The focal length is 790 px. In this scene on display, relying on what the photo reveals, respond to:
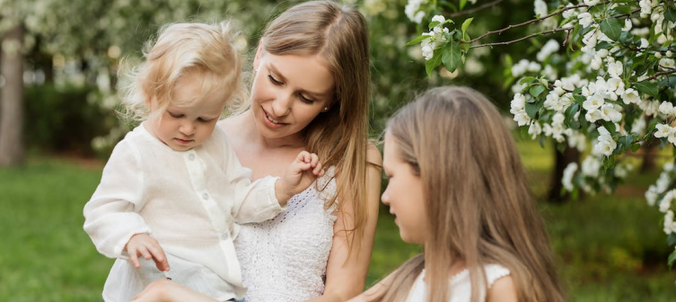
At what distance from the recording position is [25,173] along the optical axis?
1370cm

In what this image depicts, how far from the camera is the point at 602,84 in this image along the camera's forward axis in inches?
86.2

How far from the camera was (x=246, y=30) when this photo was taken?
7.22m

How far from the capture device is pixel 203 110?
91.2 inches

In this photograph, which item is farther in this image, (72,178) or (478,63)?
(72,178)

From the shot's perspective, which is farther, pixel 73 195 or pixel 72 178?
pixel 72 178

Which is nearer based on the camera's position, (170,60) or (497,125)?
(497,125)

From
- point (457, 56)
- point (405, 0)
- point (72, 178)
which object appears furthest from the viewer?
point (72, 178)

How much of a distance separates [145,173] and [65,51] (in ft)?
28.8

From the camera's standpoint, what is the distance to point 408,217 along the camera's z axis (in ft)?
6.27

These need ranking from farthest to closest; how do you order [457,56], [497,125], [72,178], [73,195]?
[72,178] → [73,195] → [457,56] → [497,125]

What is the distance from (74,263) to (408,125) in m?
5.63

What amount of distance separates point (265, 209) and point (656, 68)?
1.29 meters

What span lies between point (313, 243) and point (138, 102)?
73cm

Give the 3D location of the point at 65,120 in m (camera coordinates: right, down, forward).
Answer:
(-6.22, -0.69, 17.97)

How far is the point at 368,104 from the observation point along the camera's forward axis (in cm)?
274

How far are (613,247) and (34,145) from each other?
14051 millimetres

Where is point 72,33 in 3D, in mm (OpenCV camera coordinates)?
(-3318, -1463, 9845)

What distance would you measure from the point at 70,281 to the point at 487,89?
4064 mm

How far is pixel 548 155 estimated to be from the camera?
22020 millimetres

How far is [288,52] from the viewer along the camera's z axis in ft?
8.29

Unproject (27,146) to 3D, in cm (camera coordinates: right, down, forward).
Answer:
(-715, -11, 1814)

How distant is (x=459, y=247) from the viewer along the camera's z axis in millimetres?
1850
